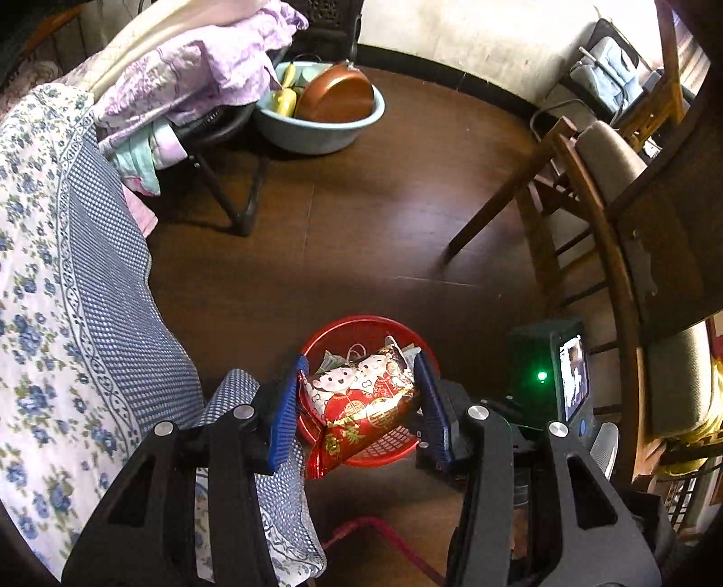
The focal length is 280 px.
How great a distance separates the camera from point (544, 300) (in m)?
0.360

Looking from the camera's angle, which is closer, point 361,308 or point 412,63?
point 361,308

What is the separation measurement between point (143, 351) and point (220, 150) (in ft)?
2.209

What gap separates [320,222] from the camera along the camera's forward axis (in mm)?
640

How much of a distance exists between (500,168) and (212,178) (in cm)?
97.1

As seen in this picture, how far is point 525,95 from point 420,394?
1.662 meters

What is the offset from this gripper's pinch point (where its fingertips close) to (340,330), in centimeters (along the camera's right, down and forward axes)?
(-3.0, 2.2, 25.4)

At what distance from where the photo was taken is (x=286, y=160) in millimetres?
690

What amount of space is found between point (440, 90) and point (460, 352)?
1.217 m

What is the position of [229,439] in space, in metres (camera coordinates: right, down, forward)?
(-0.036, 0.040, 0.061)

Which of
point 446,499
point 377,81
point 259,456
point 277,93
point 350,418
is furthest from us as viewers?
point 377,81

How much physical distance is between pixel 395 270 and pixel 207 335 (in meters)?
0.436

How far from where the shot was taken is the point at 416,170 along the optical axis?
2.548 feet

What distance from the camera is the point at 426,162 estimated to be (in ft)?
2.632

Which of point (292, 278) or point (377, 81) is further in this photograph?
point (377, 81)

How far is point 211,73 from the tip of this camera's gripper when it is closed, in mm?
353

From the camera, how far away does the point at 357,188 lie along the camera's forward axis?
70.1 centimetres

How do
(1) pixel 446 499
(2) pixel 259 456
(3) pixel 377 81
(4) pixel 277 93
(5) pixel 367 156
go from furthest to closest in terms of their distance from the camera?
(3) pixel 377 81 > (5) pixel 367 156 > (4) pixel 277 93 > (1) pixel 446 499 > (2) pixel 259 456

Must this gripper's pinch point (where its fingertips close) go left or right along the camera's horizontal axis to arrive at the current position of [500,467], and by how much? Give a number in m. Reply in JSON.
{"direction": "right", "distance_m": 0.033}

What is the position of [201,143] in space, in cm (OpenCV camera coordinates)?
(-24.2, -22.0, 32.7)

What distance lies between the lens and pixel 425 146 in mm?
838

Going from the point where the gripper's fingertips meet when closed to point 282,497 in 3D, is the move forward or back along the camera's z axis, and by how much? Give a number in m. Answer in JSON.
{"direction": "forward", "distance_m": 0.068}

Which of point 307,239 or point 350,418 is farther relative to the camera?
point 307,239

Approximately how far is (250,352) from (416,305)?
36.8 cm

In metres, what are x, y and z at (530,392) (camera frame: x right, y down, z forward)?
(0.087, 0.053, 0.119)

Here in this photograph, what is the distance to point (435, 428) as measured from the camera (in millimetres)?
80

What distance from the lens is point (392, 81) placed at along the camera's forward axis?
3.259ft
